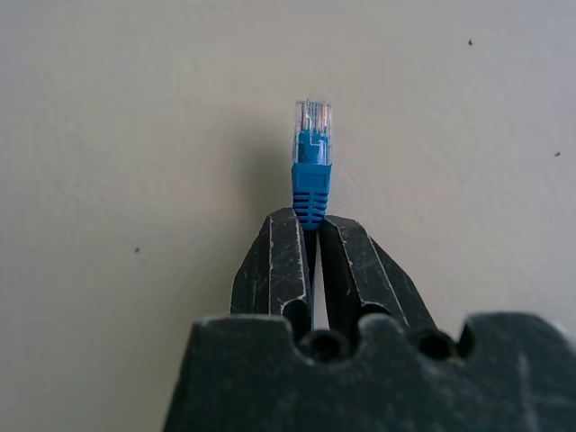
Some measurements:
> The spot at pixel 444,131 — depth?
127 millimetres.
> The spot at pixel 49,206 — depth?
118 millimetres.
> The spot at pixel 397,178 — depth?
122 millimetres.
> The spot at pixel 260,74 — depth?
128 millimetres.
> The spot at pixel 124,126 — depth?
124 millimetres.
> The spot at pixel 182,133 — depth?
123 millimetres.
